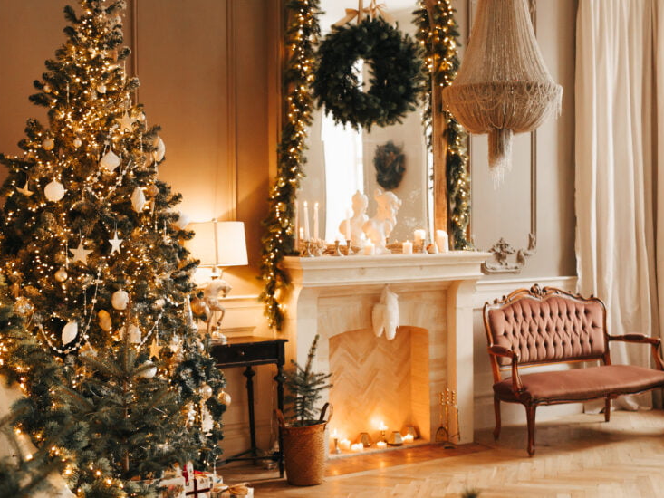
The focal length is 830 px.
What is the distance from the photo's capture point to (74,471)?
10.6 ft

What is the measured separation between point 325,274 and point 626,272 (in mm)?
3030

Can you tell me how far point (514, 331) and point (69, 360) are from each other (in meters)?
3.60

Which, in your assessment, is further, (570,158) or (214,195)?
(570,158)

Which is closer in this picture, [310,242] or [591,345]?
[310,242]

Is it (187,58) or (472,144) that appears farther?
(472,144)

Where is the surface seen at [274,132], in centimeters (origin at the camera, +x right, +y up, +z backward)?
(-39, 80, -571)

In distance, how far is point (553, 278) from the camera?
705 cm

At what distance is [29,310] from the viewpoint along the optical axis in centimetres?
380

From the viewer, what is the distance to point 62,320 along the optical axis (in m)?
4.11

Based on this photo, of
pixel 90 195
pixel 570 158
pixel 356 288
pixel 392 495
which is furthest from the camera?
pixel 570 158

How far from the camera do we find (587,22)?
6.97 metres

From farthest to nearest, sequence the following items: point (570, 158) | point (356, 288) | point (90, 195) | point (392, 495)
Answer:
point (570, 158) > point (356, 288) > point (392, 495) > point (90, 195)

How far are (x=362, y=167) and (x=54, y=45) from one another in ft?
7.31

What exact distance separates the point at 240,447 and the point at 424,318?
1659 millimetres

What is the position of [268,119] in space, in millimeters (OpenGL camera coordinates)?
(-440, 903, -5802)

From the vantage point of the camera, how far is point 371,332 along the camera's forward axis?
20.6 feet

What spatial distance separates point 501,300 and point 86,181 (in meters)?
3.66

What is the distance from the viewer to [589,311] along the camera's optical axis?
267 inches

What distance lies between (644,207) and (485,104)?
3.81 metres

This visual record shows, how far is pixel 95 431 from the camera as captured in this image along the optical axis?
357cm

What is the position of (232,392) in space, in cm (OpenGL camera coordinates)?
(-68, -98, -571)

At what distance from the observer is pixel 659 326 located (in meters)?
7.30
